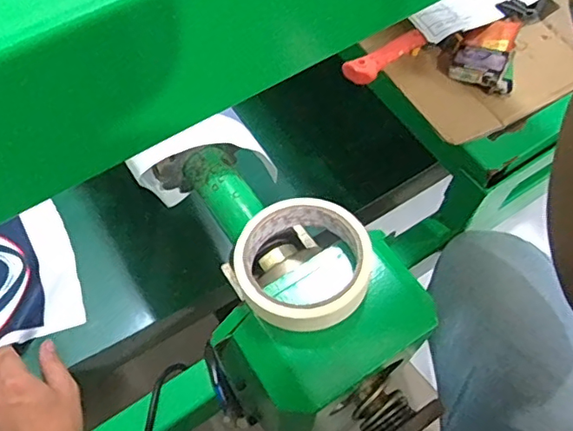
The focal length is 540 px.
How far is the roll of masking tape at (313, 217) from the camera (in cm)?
37.4
